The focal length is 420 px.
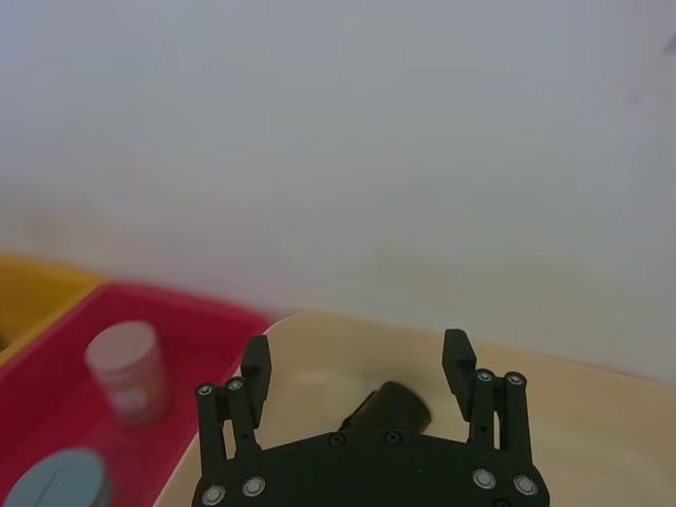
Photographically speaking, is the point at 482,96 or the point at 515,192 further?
the point at 515,192

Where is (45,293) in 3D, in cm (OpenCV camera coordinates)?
(-30.5, 4.2, 42.7)

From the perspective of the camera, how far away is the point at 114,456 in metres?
0.33

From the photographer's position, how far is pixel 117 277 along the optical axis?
16.92 inches

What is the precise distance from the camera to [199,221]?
0.37 m

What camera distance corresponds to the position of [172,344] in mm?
413

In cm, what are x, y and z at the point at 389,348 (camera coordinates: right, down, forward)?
(4.4, 8.4, 36.7)

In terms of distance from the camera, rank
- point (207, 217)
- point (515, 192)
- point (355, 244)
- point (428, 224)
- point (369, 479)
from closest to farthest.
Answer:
point (369, 479) → point (515, 192) → point (428, 224) → point (355, 244) → point (207, 217)

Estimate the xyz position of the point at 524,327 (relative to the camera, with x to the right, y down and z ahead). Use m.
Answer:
(0.143, 0.058, 0.321)

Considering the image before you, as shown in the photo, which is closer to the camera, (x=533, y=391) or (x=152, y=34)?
(x=152, y=34)

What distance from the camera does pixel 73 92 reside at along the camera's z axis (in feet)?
1.07

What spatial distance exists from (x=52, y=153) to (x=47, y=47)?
0.319 feet

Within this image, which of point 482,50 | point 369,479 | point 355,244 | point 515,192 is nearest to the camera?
point 369,479

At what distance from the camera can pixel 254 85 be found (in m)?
0.28

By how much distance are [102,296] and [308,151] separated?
0.829 ft

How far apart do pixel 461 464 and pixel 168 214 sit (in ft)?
1.11

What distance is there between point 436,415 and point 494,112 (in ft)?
0.86

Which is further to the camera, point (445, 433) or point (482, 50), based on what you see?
point (445, 433)

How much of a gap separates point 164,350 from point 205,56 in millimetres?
280

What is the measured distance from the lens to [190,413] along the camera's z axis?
0.36 metres

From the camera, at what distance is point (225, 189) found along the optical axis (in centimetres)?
33.9

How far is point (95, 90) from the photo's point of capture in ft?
1.05

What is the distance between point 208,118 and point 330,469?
10.64 inches
